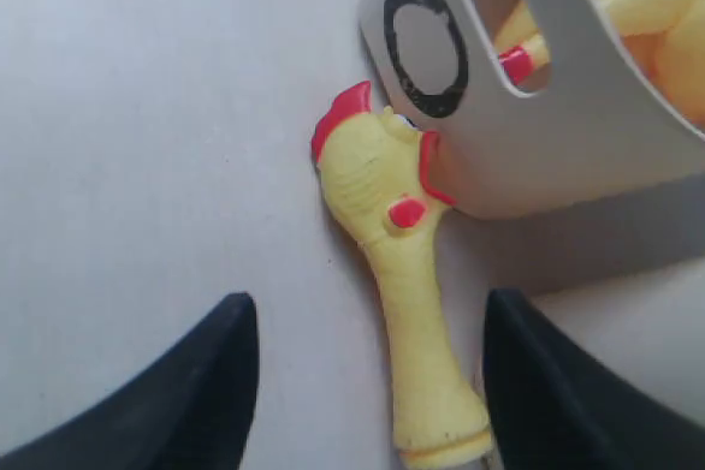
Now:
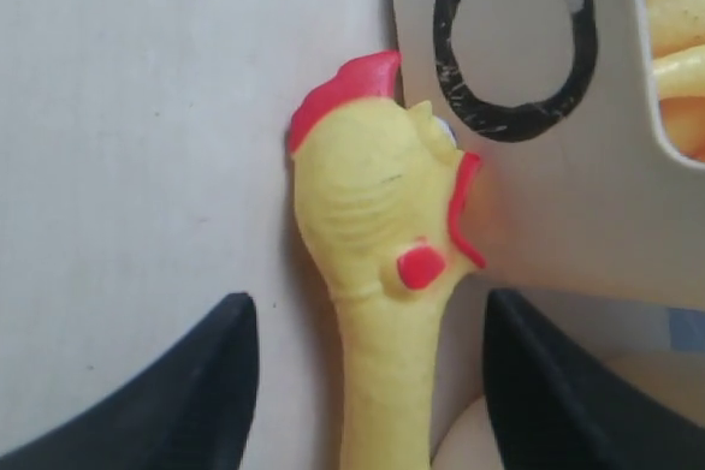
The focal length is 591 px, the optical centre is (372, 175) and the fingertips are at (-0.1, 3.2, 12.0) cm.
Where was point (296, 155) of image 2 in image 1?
[319, 164]
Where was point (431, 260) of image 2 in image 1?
[413, 206]
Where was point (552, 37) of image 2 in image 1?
[443, 42]
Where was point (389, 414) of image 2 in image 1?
[407, 308]
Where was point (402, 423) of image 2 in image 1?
[417, 313]
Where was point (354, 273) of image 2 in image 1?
[365, 226]
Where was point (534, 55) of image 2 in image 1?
[440, 56]
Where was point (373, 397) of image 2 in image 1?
[395, 300]
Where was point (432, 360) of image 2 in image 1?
[430, 268]
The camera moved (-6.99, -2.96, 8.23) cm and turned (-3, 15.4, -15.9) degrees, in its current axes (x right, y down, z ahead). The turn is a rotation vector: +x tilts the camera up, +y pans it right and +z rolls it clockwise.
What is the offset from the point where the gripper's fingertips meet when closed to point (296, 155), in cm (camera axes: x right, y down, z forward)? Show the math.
Same point in image 1: (319, 164)
Lens distortion: small
Without the rotation = (319, 164) rotated by (3, -15.4, 15.9) degrees = (162, 94)
Shift in x = 162 - 296 = -134 px
Pixels from centre = 162 - 372 = -210 px
Depth = (focal length * move right - pixels from centre * move ahead) / shift = (591 * (-6.99) - (-210) * 8.23) / (-134) = (-4131.09 - (-1728.3)) / (-134) = -2402.79 / (-134) = 17.9 cm
Right of the camera = (x - centre x) * depth / focal length = (296 - 372) * 17.9 / 591 = -2.3 cm
Down from the camera = (y - centre y) * depth / focal length = (155 - 175) * 17.9 / 591 = -0.6 cm
From the fingertips = (right, down, depth) - fingertips = (-2.3, -0.6, 17.9) - (-0.1, 3.2, 12.0) = (-2.2, -3.8, 5.9) cm
If I closed now, would that point be between the fingertips? no
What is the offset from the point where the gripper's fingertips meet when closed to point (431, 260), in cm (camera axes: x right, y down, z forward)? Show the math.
Same point in image 1: (413, 206)
Lens distortion: small
Without the rotation = (413, 206) rotated by (3, -15.4, 15.9) degrees = (249, 163)
Shift in x = 249 - 431 = -182 px
Pixels from centre = 249 - 372 = -123 px
Depth = (focal length * move right - pixels from centre * move ahead) / shift = (591 * (-6.99) - (-123) * 8.23) / (-182) = (-4131.09 - (-1012.29)) / (-182) = -3118.8 / (-182) = 17.1 cm
Right of the camera = (x - centre x) * depth / focal length = (431 - 372) * 17.1 / 591 = 1.7 cm
Down from the camera = (y - centre y) * depth / focal length = (260 - 175) * 17.1 / 591 = 2.5 cm
From the fingertips = (right, down, depth) - fingertips = (1.7, 2.5, 17.1) - (-0.1, 3.2, 12.0) = (1.8, -0.7, 5.1) cm
If I closed now, would that point be between the fingertips? no
